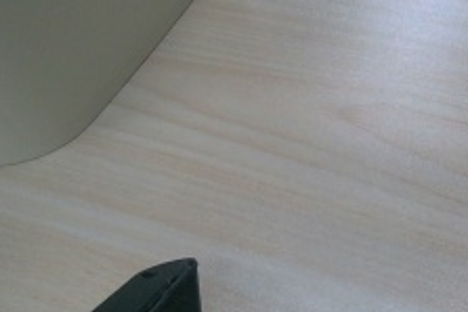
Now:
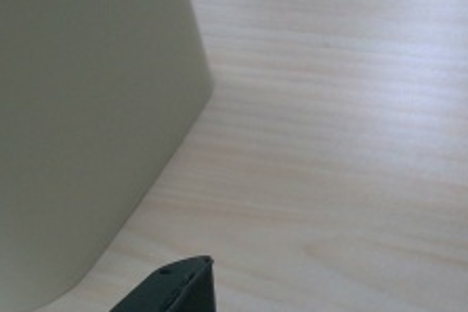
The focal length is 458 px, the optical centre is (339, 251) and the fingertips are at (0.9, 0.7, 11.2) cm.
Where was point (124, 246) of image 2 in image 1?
[131, 101]
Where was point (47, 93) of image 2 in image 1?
out of view
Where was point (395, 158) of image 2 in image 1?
[431, 26]
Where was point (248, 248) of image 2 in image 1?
[274, 109]
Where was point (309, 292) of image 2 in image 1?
[345, 156]
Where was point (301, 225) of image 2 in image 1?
[332, 89]
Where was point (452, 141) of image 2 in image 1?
out of view
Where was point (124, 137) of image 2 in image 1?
out of view
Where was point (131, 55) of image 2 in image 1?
out of view
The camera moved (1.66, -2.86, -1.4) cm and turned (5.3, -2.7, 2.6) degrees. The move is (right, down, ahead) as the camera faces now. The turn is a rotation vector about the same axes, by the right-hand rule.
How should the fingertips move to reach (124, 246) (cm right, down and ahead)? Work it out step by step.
In image 1: (131, 101)
Lens distortion: small
Corrected for the turn = (131, 101) rotated by (-5.3, 2.7, -2.6) degrees = (156, 158)
Disparity in y = 158 - 246 = -88 px
Pixels from centre = 158 - 251 = -93 px
Depth = (focal length · move down - pixels from centre · move ahead) / disparity = (458 · (-2.86) - (-93) · (-1.4)) / (-88) = (-1309.88 - 130.2) / (-88) = -1440.08 / (-88) = 16.4 cm
Right of the camera = (x - centre x) · depth / focal length = (124 - 339) · 16.4 / 458 = -7.7 cm
Down from the camera = (y - centre y) · depth / focal length = (246 - 251) · 16.4 / 458 = -0.2 cm
From the fingertips = (right, down, depth) - fingertips = (-7.7, -0.2, 16.4) - (0.9, 0.7, 11.2) = (-8.6, -0.9, 5.2) cm
Would closing now pinch that exact spot? no
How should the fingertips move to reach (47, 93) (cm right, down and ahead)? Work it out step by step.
In image 1: out of view, so can't triangulate
Depth ≈ 12.5 cm
Right of the camera ≈ -8.1 cm
Down from the camera ≈ -4.4 cm
From the fingertips = (right, down, depth) - fingertips = (-8.1, -4.4, 12.5) - (0.9, 0.7, 11.2) = (-9.0, -5.1, 1.3) cm
Would closing now pinch that exact spot? no
